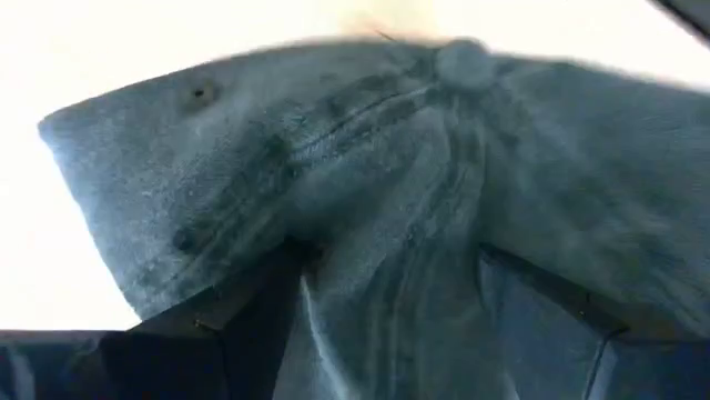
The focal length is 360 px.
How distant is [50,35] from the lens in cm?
11.7

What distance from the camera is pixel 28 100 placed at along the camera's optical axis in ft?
0.41

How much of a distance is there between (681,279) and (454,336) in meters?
0.07

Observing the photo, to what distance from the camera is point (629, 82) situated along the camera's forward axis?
109 millimetres

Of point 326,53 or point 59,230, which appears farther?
point 59,230

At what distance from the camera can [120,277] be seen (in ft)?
0.37

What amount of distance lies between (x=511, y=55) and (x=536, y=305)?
75 mm

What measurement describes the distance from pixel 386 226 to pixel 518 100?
5.6 cm

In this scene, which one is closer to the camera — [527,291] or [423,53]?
[527,291]

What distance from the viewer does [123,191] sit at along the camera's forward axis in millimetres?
110

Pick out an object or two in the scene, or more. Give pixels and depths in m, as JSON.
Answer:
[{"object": "green hat", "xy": [366, 200], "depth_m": 0.111}]

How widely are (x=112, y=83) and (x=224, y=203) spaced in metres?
0.06

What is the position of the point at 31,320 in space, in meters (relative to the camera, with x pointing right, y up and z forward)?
(-0.154, -0.055, 0.168)

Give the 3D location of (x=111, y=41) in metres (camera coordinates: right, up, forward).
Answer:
(-0.081, 0.053, 0.117)

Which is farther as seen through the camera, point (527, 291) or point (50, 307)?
point (50, 307)

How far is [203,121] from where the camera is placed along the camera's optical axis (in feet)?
0.35

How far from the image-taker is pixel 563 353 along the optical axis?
0.229 ft

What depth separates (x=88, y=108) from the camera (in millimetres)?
113
